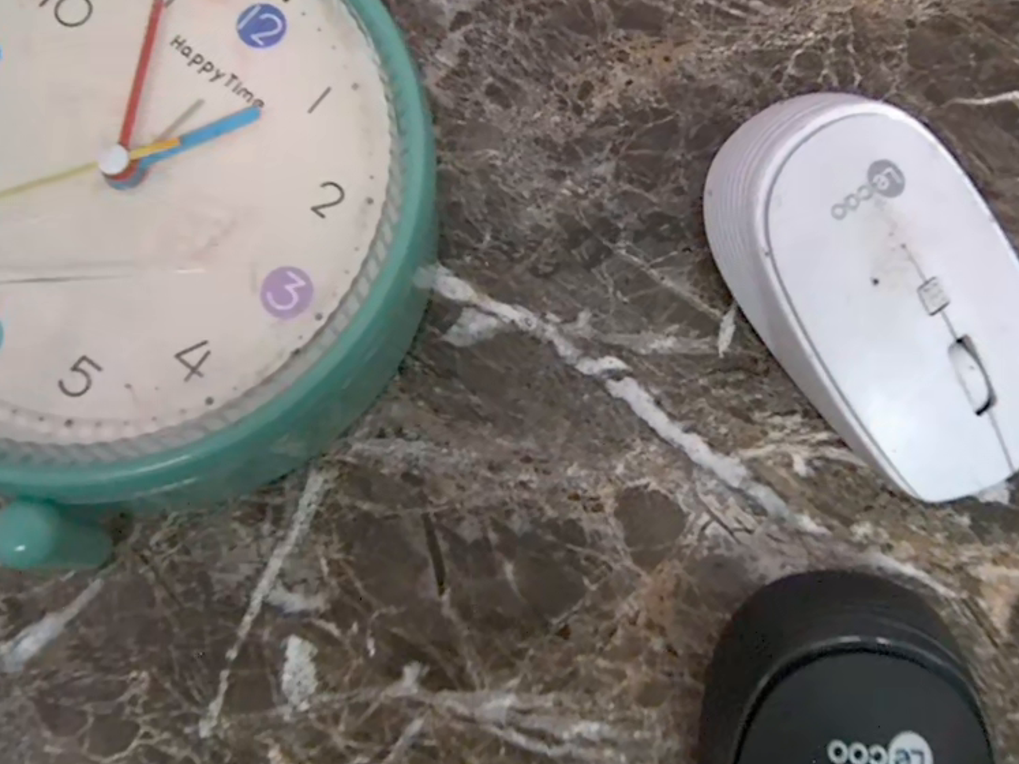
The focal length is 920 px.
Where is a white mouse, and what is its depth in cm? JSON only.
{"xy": [880, 283], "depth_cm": 20.1}
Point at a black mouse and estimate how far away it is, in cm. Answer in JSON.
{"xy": [843, 749], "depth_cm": 17.2}
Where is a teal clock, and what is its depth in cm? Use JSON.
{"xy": [98, 175], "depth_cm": 18.7}
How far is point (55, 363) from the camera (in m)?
0.176
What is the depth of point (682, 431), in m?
0.217
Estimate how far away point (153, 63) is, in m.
0.195
